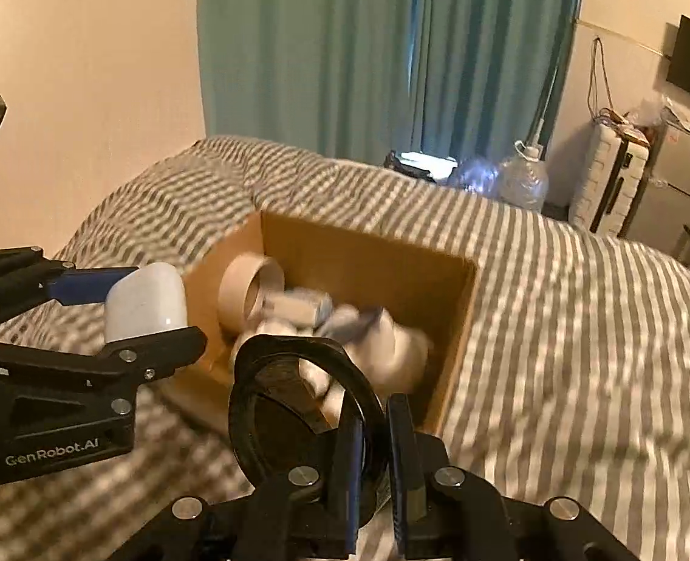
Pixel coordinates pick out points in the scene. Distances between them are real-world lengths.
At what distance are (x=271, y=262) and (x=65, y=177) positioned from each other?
548mm

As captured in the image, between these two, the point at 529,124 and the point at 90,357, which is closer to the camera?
the point at 90,357

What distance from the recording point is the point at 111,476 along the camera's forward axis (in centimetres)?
21.2

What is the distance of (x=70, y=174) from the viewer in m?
0.567

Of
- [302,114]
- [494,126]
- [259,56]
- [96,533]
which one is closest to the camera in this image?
[96,533]

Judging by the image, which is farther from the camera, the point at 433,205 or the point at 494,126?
the point at 494,126

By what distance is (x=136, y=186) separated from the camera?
507 mm

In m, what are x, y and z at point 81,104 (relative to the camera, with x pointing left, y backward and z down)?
(0.521, -0.540, -0.352)

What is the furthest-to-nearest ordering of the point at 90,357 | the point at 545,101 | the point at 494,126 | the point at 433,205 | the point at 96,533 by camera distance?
the point at 494,126 > the point at 545,101 > the point at 433,205 > the point at 96,533 > the point at 90,357

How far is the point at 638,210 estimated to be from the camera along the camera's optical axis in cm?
142.6

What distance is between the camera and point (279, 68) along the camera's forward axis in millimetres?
1156

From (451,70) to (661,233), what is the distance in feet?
5.002

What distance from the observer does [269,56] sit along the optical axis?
1.087 meters

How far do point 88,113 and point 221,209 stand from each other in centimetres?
42.6

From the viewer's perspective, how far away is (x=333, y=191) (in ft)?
1.928

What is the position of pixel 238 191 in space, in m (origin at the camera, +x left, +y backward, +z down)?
(0.164, -0.549, -0.136)

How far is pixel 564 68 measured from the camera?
1.592 m

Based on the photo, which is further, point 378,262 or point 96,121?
point 96,121

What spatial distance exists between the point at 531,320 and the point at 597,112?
200.3cm

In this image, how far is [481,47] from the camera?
5.837 feet

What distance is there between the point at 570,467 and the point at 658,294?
0.798 ft

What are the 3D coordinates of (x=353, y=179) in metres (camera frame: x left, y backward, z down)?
(-0.012, -0.612, -0.169)

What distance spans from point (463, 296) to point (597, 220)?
1.736 m
